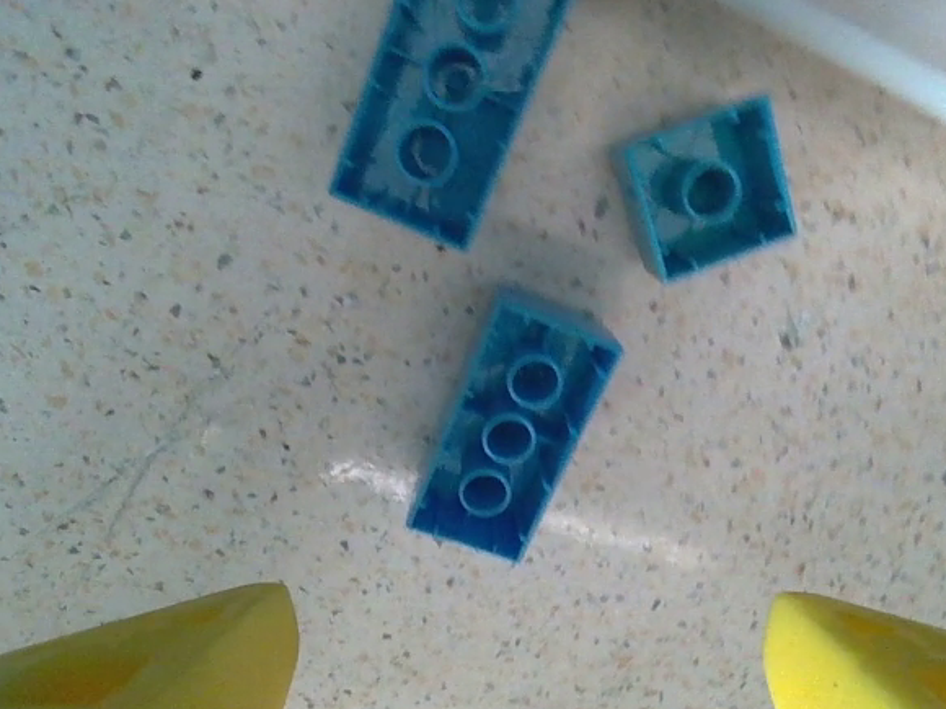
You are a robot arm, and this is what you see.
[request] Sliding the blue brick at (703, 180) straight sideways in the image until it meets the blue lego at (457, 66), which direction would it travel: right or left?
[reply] left
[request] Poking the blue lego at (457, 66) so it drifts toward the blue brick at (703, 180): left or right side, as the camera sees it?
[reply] left
